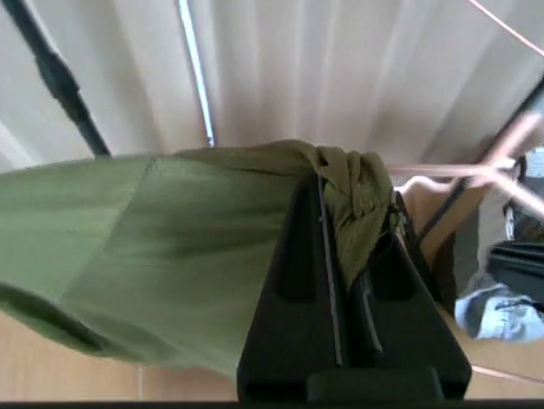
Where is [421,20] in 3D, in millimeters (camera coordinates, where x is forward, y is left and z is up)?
(719, -288, 355)

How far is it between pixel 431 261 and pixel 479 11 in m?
0.732

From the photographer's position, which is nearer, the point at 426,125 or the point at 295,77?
the point at 295,77

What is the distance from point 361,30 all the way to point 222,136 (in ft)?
1.275

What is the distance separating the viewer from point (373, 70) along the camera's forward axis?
2.607 ft

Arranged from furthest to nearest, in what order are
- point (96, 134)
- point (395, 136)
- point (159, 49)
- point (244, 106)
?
point (395, 136)
point (244, 106)
point (159, 49)
point (96, 134)

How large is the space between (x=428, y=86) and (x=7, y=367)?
1293 mm

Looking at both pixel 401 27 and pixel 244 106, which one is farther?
pixel 244 106

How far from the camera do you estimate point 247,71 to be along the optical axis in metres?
0.801

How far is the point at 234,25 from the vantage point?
70.0cm

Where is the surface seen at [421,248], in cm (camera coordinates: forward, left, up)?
(120.5, -47.9, -14.0)

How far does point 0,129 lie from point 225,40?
0.503 m

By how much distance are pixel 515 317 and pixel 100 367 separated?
1.010 meters

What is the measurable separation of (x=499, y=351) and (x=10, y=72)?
134.3 cm

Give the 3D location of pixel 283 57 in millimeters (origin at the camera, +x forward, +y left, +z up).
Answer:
(751, -23, 288)

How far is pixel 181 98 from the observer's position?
0.804m

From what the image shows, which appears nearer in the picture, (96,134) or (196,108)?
(96,134)

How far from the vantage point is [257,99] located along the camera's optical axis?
0.873m

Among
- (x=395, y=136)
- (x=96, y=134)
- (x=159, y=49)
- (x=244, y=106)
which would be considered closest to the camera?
(x=96, y=134)

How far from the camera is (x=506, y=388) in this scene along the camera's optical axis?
3.336 ft

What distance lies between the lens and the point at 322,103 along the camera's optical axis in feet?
2.969

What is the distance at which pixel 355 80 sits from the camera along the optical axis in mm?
829

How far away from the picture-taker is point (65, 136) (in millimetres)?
896
